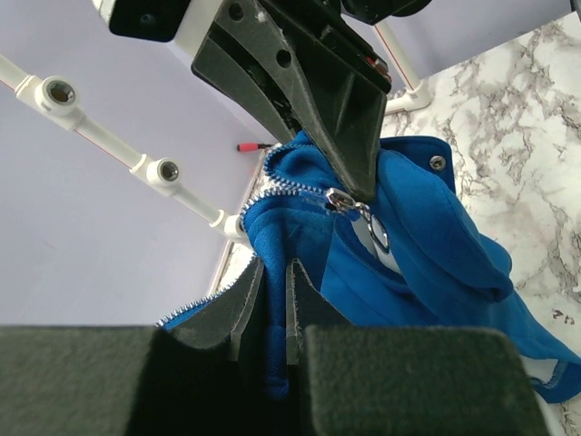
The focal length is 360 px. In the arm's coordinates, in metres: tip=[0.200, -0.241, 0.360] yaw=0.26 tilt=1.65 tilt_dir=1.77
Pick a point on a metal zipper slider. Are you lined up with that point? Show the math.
Metal zipper slider: pixel (341, 202)
Where the gripper would land if lowered straight down: (277, 267)
Offset right in the image ≈ 0.030 m
Offset up in the image ≈ 0.026 m
Image right, in the arm's axes = (cos(yaw), sin(yaw)) = (cos(0.26), sin(0.26)) = (0.966, 0.257)
Image up, in the arm's axes = (-sin(yaw), cos(yaw)) = (-0.257, 0.966)
Move = offset right × image right + offset up × image up = 0.030 × (0.966, 0.257) + 0.026 × (-0.257, 0.966) = (0.022, 0.033) m
Target = tip + move = (0.200, -0.241) + (0.022, 0.033) = (0.222, -0.208) m
Distance to move = √(0.022² + 0.033²) = 0.040 m
Lined up (within 0.02 m)? 0.040 ≥ 0.02, so no
